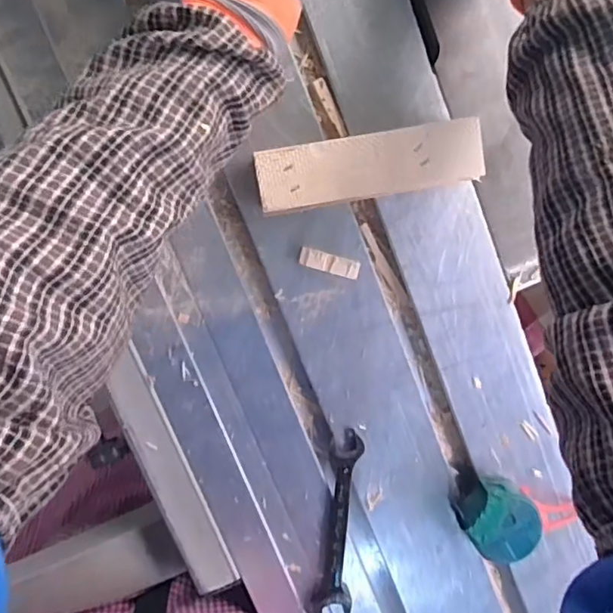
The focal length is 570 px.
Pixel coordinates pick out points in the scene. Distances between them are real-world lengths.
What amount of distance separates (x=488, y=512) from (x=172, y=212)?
0.39m

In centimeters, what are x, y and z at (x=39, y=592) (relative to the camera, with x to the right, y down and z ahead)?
(-24.2, 25.3, 55.6)

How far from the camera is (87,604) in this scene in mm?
584

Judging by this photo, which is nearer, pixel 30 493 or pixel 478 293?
pixel 30 493

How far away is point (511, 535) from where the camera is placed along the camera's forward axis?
0.52 meters

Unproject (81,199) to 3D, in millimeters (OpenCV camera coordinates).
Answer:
(-109, -53, 271)

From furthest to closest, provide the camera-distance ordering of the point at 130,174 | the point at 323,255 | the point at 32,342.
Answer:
1. the point at 323,255
2. the point at 130,174
3. the point at 32,342

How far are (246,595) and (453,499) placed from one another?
0.21 meters

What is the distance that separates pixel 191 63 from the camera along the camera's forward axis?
292mm

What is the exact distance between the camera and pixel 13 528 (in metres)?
0.25

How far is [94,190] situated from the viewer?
0.905 ft

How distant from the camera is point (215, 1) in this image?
11.90 inches

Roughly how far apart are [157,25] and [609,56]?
9.84 inches

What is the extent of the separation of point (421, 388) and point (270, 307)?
157mm

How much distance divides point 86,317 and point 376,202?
274 mm

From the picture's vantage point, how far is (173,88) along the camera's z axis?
0.28 meters

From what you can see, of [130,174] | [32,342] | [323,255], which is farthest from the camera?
[323,255]

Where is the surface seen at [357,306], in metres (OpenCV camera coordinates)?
(0.045, -0.003, 0.493)

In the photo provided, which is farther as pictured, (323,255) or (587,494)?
(323,255)

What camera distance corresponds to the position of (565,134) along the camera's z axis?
0.980 feet

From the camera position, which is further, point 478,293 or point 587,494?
point 478,293

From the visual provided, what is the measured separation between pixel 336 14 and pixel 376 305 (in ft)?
0.80

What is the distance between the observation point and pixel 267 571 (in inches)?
21.79
